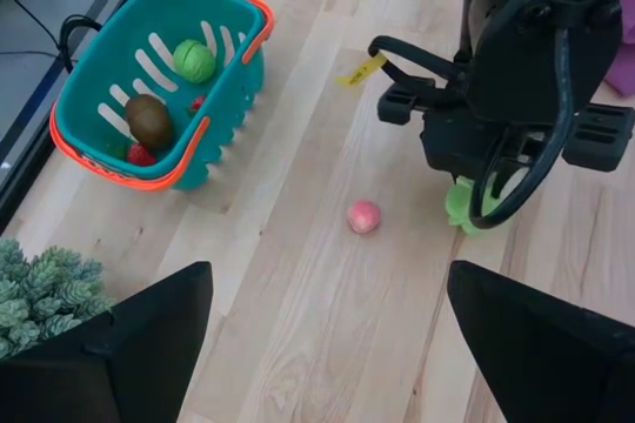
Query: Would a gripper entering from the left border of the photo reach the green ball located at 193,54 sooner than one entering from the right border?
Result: yes
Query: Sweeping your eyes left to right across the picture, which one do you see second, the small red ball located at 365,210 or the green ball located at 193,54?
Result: the small red ball
